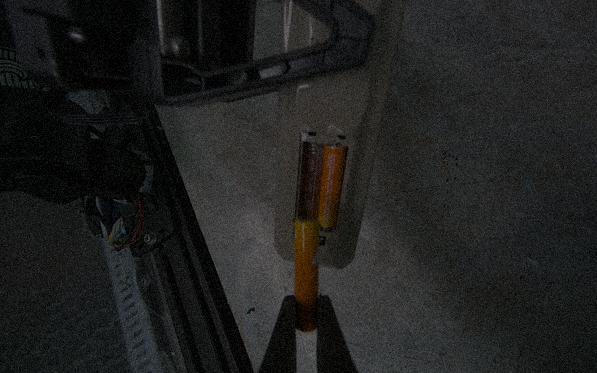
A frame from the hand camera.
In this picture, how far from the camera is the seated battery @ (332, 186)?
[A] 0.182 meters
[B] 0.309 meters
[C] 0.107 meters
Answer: [C]
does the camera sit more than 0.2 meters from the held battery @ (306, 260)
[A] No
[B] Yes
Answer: [A]
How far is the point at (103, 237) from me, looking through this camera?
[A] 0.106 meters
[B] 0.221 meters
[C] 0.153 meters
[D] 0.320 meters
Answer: [D]
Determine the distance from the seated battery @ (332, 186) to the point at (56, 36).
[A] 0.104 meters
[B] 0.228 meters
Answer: [A]
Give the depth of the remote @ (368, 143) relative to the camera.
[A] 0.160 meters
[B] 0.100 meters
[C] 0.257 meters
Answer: [B]
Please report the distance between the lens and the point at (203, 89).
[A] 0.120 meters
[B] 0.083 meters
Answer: [B]
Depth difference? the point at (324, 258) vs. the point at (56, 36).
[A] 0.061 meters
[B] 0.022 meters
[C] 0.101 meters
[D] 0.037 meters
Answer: [A]
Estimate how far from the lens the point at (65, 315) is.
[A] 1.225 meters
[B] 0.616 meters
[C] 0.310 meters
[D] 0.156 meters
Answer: [C]
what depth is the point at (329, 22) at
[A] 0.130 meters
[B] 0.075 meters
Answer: [B]
